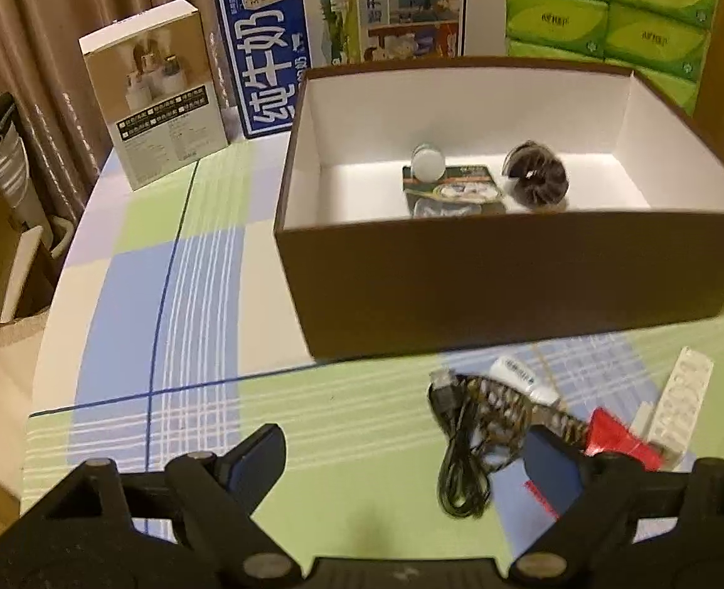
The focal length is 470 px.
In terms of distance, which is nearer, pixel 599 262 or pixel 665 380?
pixel 599 262

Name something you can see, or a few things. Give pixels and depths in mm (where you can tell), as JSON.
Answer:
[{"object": "green packet", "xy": [457, 196], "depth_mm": 391}, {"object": "red packet", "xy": [617, 434], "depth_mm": 222}, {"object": "dark scrunchie", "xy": [538, 177], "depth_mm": 402}, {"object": "patterned band", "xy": [504, 403]}, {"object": "white blister strip", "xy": [682, 400], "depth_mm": 229}, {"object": "white tube", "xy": [519, 375], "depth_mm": 277}]

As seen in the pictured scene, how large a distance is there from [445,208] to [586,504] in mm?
332

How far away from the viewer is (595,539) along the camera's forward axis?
0.199ft

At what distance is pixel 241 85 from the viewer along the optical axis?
19.39 inches

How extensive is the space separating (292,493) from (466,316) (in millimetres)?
158

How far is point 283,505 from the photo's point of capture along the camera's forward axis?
0.260 meters

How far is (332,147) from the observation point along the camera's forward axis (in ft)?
1.533

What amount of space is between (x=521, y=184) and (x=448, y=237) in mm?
210

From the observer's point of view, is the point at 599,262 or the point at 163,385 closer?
the point at 599,262

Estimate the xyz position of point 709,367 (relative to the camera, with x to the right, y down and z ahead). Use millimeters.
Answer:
(224, 45, 239)

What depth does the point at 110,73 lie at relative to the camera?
0.399 metres

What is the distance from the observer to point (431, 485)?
0.856 ft

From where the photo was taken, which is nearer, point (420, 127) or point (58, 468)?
point (58, 468)

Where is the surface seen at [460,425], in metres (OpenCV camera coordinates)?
(0.058, 0.078, 0.268)

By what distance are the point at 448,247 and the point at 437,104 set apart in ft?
0.806

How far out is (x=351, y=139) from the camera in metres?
0.461

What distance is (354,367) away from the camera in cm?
32.5
